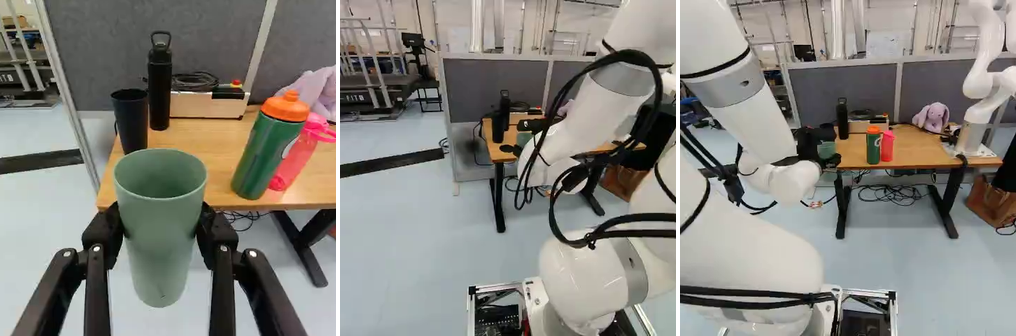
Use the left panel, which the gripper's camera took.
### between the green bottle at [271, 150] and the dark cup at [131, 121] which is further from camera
That's the dark cup.

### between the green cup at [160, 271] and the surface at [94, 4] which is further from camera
That's the surface at [94, 4].

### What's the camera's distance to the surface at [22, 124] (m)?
About 2.117 m from the camera.

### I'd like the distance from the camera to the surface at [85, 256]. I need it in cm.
Depth: 11.8 cm.

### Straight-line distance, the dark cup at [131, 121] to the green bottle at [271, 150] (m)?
Looks like 0.301 m.

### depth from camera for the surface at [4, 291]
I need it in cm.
I'd say 79.7 cm.

